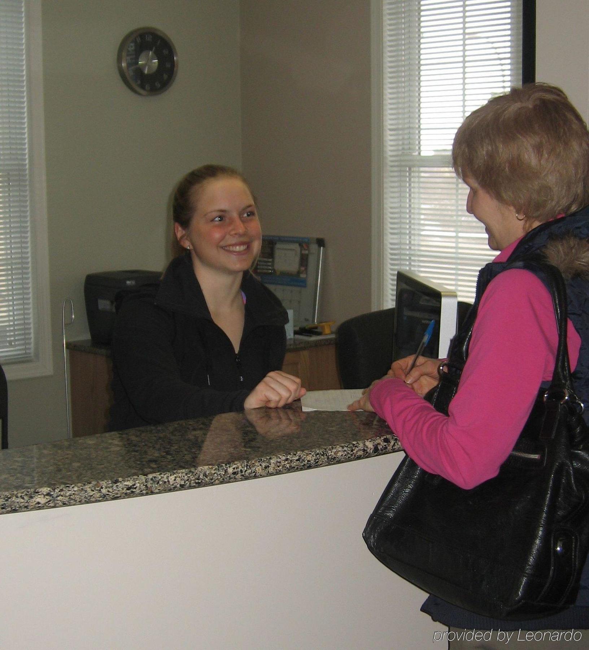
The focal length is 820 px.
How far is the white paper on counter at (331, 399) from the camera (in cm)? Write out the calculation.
Edges: (300, 400), (359, 398)
Real size ≈ 11.5 cm
Apparent size = √((359 - 300)² + (400 - 398)²) = 59 px
Depth = focal length × real size / apparent size = 820 × 11.5 / 59 = 159.8 cm
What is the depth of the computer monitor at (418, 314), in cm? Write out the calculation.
Edges: (399, 270), (399, 359)
Real size ≈ 19.1 cm
Apparent size = 359 - 270 = 89 px
Depth = focal length × real size / apparent size = 820 × 19.1 / 89 = 176.0 cm
